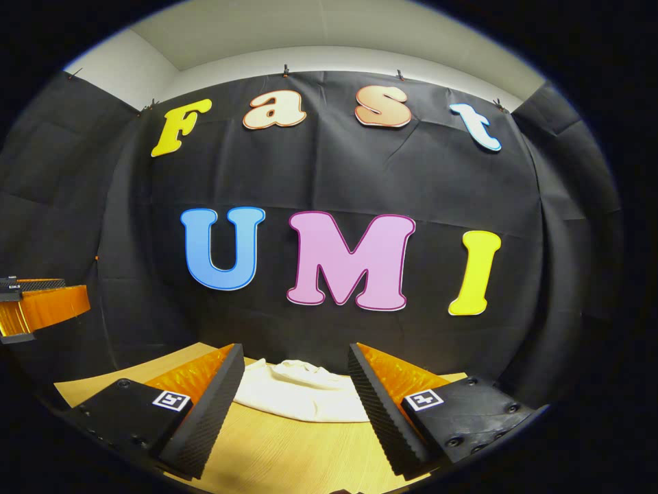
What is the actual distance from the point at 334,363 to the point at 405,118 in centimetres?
106.6

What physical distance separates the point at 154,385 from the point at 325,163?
2.383 ft

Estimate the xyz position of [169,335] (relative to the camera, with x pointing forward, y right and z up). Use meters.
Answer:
(0.707, -0.686, -0.446)

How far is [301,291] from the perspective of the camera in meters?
0.65

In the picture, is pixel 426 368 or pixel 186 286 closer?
pixel 426 368

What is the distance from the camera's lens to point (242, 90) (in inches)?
27.42

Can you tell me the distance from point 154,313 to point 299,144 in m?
0.95

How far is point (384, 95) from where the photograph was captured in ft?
2.31

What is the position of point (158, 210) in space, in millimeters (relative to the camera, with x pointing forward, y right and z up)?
(628, -624, 161)

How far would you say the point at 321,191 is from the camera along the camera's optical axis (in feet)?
2.16

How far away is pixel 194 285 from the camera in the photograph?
2.286ft

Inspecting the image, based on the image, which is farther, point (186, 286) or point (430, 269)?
point (186, 286)

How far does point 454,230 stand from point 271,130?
2.459 ft

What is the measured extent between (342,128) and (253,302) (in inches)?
29.93

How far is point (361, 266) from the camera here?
636mm

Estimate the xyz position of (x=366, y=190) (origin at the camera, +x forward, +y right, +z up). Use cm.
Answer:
(65.3, 11.9, 19.6)

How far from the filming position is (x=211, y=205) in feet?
2.22

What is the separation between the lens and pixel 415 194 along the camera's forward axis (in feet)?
2.12

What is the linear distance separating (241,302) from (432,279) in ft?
2.07

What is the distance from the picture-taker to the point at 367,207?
64.6cm
